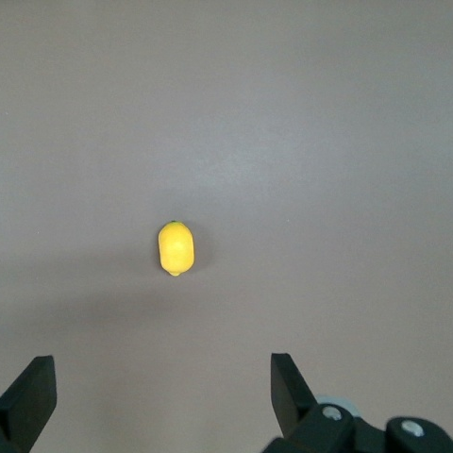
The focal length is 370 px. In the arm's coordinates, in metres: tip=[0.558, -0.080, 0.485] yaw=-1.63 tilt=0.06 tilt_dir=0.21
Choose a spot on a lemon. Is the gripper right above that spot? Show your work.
Lemon: pixel (176, 238)
Going straight down, the gripper lands at: (182, 248)
Error right in the image ≈ -0.010 m
Error up in the image ≈ 0.017 m
Image right, in the arm's axes = (cos(yaw), sin(yaw)) = (cos(-1.63), sin(-1.63)) = (-0.059, -0.998)
Image up, in the arm's axes = (-sin(yaw), cos(yaw)) = (0.998, -0.059)
Move = error right × image right + error up × image up = -0.010 × (-0.059, -0.998) + 0.017 × (0.998, -0.059) = (0.018, 0.009) m
Goal = tip + move = (0.558, -0.080) + (0.018, 0.009) = (0.576, -0.071) m
Distance to move = √(0.018² + 0.009²) = 0.02012 m
Lined up (within 0.02 m)? 0.02012 ≥ 0.02, so no
